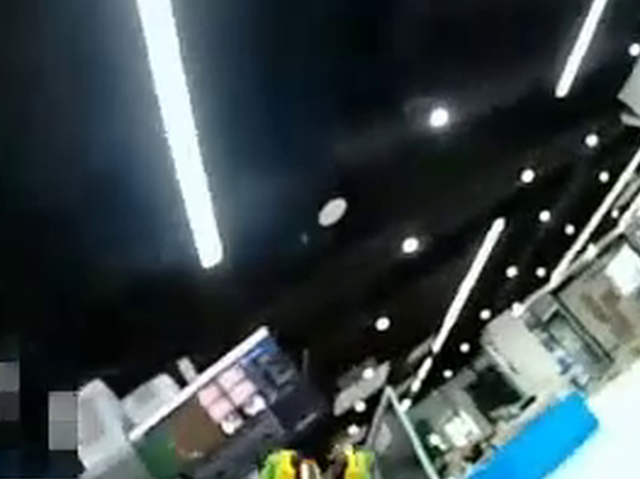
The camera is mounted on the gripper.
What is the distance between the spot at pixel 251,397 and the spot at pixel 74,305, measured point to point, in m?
1.935 metres

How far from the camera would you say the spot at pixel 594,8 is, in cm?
351.0 centimetres

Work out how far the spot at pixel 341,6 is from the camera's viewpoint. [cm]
273.0 centimetres

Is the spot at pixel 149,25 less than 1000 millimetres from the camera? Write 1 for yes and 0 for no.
0

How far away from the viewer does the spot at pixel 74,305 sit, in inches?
120.8 inches

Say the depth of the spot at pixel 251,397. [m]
1.709 metres

